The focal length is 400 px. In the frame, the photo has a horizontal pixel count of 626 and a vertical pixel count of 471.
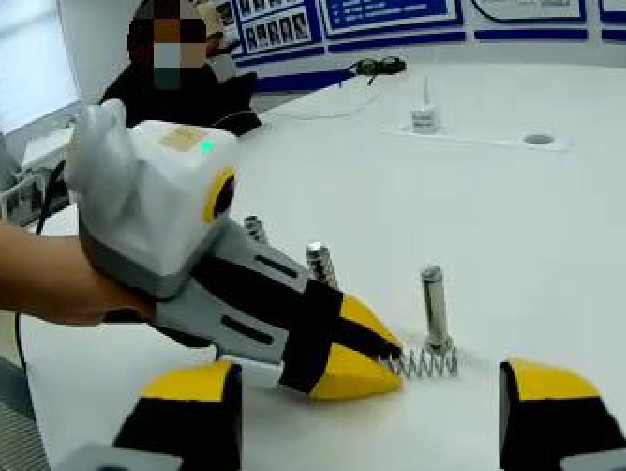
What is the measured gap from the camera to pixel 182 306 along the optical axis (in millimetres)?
174

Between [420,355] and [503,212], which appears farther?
[503,212]

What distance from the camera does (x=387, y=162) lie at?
0.489 meters

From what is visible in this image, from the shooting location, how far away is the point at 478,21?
189.6 cm

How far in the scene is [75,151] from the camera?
133mm

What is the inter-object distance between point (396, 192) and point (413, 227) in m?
0.077

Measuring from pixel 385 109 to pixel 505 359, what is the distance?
0.609m

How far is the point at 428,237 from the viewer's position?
1.067 feet

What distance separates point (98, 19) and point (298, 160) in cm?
463.1

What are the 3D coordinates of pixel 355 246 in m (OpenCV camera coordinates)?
(0.037, 0.010, 0.344)

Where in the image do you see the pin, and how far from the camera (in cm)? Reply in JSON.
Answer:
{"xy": [432, 310], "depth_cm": 20.5}

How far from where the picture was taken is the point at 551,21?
1.575 m

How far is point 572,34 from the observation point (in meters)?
1.530

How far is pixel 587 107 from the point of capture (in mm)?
496

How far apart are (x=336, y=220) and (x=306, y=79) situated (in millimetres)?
3163

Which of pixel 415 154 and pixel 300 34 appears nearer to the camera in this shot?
pixel 415 154

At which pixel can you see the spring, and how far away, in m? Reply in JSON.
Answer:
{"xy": [426, 364], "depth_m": 0.212}

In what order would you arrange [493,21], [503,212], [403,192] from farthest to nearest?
[493,21] → [403,192] → [503,212]

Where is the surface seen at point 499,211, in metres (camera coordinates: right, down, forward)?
(0.168, -0.019, 0.329)
